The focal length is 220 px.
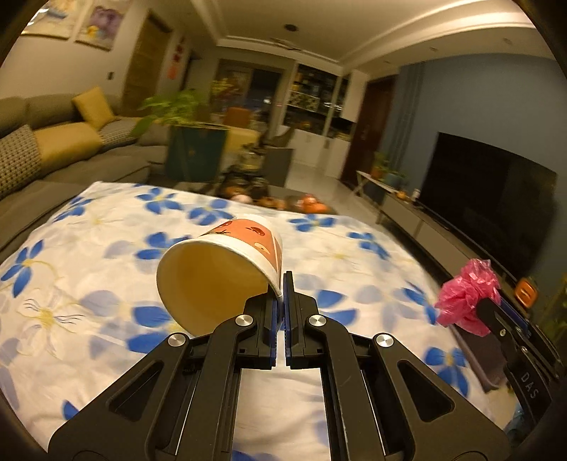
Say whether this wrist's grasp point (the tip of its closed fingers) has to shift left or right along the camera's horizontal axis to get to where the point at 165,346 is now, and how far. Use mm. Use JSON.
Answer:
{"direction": "left", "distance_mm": 41}

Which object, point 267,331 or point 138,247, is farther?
point 138,247

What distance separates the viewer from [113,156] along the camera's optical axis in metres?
1.090

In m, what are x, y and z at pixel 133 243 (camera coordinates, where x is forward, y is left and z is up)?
(0.247, 0.205, -0.023)

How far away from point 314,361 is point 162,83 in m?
3.927

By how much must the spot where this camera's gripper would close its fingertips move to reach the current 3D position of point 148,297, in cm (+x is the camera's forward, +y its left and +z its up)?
(5.9, 14.1, -4.1)

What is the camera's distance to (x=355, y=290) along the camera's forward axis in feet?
0.869

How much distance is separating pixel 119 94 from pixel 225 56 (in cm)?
319.6

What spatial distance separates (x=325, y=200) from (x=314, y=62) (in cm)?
353.5

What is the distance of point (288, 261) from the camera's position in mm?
319

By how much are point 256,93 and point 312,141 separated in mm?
1717

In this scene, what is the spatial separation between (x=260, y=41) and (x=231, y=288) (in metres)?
5.068

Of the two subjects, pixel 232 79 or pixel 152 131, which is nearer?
pixel 152 131

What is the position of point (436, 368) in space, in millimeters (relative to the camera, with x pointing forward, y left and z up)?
(156, -174, -160)

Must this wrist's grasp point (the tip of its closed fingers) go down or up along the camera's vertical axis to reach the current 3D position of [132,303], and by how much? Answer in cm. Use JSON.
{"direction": "down", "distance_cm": 4.5}

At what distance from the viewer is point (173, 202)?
39.1cm

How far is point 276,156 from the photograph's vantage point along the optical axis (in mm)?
1979

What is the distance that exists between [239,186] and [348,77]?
4.524m

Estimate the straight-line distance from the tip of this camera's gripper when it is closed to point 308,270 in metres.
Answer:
0.179

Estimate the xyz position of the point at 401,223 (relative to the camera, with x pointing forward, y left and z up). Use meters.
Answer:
(1.894, -1.178, 0.032)

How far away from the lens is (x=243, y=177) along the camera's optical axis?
908 mm

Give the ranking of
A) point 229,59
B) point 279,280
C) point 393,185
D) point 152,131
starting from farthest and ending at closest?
1. point 229,59
2. point 393,185
3. point 152,131
4. point 279,280

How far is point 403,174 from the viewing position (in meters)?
2.454

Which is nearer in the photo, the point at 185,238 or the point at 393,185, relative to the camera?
the point at 185,238

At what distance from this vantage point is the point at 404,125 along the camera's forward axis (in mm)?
2442

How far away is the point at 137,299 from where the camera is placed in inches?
7.10

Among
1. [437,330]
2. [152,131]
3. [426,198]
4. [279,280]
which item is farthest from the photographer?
[426,198]
